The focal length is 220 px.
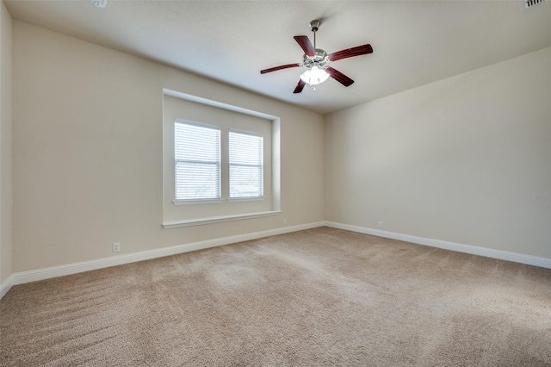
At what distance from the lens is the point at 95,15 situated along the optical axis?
8.27 ft

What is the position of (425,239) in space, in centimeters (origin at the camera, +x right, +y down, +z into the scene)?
(291, 107, 432)

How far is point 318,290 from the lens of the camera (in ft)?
8.14

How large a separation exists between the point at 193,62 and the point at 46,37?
1714 millimetres

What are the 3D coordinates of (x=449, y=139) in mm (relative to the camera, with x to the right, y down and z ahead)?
(3146, -800, 4027)

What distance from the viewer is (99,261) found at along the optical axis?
304cm

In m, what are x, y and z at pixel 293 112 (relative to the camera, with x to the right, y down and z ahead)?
(0.44, -1.76, 5.52)

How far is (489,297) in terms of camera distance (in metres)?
2.32

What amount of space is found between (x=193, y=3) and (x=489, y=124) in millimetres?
4624

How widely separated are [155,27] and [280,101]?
9.62 feet

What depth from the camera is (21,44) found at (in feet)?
8.61

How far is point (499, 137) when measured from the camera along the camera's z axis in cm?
354

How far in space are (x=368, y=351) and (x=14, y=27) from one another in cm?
484

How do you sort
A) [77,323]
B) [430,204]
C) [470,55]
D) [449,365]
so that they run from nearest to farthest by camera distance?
1. [449,365]
2. [77,323]
3. [470,55]
4. [430,204]

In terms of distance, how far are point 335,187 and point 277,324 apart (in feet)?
14.7

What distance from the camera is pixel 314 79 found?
2766 millimetres

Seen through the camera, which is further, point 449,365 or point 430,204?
point 430,204

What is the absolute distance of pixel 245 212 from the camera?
5.00 metres

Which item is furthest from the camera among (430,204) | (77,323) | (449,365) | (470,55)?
(430,204)

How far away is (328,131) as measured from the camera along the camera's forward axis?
613cm

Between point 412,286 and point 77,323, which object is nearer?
point 77,323

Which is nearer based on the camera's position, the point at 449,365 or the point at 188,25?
the point at 449,365

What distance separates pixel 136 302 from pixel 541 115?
572 centimetres
